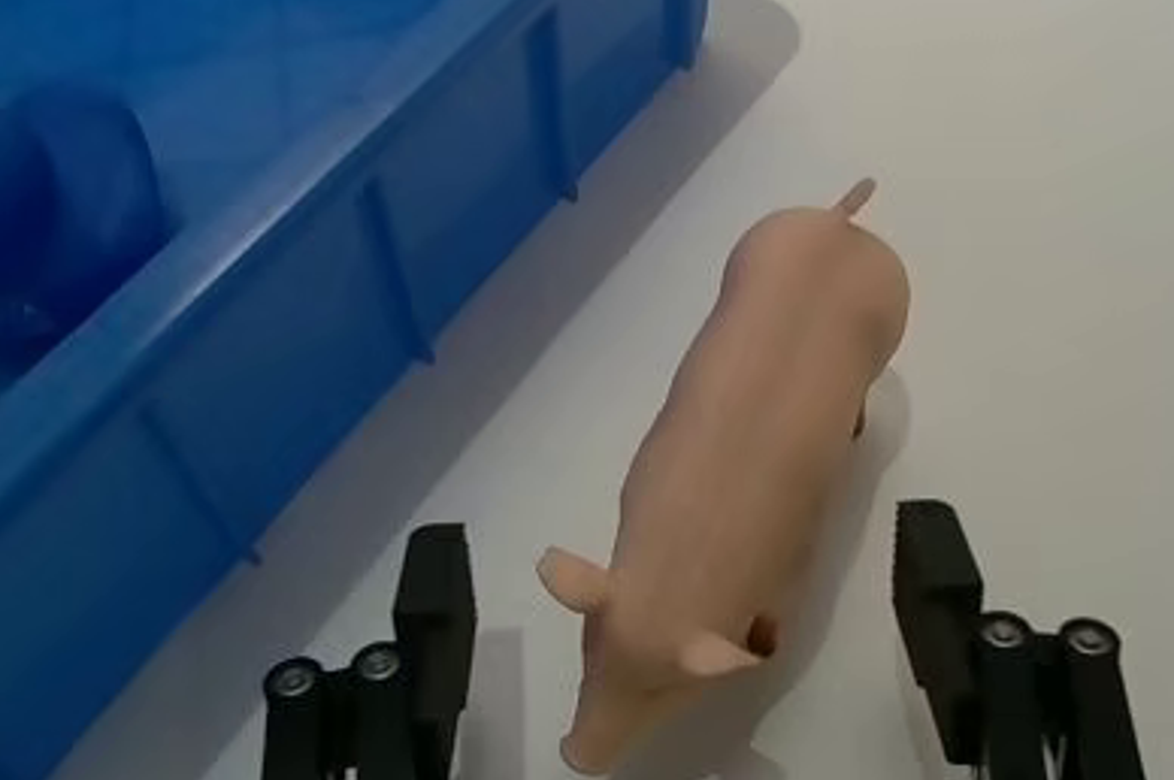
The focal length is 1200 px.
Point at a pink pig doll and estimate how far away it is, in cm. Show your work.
Pixel: (751, 436)
Endpoints: (563, 755), (883, 242)
Size in the image = sqrt((883 - 563)**2 + (755 - 242)**2) = 605 px
Real size ~ 9.1 cm
Depth = focal length * real size / size in the image = 1200 * 9.1 / 605 = 18.0 cm
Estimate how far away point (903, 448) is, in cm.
21.6
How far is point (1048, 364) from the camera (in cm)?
22.8
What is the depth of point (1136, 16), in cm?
28.8
